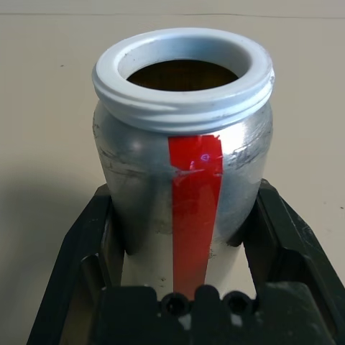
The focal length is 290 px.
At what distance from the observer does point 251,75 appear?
69 millimetres

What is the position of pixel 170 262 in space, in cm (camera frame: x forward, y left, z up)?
(9.4, 0.1, -3.0)

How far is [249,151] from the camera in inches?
2.84

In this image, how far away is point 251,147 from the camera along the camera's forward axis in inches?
2.84

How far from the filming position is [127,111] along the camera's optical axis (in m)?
0.064

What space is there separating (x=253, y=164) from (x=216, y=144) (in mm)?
14

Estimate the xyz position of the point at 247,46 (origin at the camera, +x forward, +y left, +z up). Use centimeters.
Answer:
(7.9, -2.1, 3.5)

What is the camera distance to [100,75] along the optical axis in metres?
0.070

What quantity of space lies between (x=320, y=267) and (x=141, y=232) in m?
0.050

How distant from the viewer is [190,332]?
54 mm

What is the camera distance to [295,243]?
7.9cm

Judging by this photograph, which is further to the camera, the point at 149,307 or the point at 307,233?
the point at 307,233

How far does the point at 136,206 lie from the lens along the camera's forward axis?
0.263 ft

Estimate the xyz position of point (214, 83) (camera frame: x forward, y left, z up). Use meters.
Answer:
(0.091, -0.013, 0.028)

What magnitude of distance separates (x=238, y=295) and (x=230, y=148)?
3.4 cm

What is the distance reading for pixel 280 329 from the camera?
0.180ft

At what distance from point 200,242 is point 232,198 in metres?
0.018

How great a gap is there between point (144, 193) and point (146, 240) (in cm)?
2.2

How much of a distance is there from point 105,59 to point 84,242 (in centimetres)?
5.1

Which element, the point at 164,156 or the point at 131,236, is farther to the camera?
the point at 131,236

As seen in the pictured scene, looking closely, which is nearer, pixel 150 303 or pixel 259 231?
pixel 150 303
